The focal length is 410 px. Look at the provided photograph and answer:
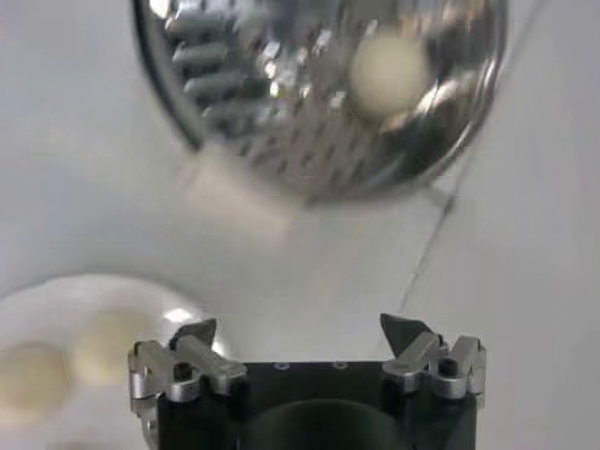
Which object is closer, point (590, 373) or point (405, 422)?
point (405, 422)

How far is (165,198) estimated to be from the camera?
1.449 feet

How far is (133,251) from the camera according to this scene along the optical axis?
1.412 feet

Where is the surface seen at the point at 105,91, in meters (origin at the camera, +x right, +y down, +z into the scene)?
(-0.203, -0.140, 0.415)

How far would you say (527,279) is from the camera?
613mm

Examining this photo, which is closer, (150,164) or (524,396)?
(150,164)

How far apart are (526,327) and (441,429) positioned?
0.556 meters

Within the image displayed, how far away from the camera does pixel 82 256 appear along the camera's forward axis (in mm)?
411

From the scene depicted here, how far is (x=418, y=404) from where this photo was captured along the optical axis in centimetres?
15.0

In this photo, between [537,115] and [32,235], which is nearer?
[32,235]

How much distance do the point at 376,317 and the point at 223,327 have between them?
209mm

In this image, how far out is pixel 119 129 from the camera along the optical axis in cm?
42.1

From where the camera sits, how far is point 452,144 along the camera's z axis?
32.6cm

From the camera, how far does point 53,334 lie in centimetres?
40.1

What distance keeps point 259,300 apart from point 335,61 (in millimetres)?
279

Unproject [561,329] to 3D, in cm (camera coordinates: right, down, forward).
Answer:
(39.9, 15.9, 62.8)

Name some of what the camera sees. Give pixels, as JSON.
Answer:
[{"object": "baozi", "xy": [386, 71]}, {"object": "steamer", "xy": [319, 91]}]

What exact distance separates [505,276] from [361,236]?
0.779ft
